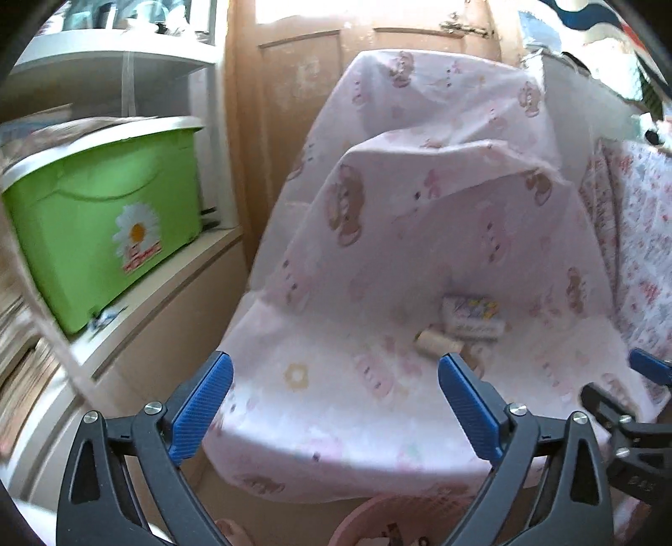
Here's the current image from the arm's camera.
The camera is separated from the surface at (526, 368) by 21.9cm.
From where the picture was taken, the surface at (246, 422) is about 19.6cm away.
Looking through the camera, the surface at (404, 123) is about 40.3cm away.
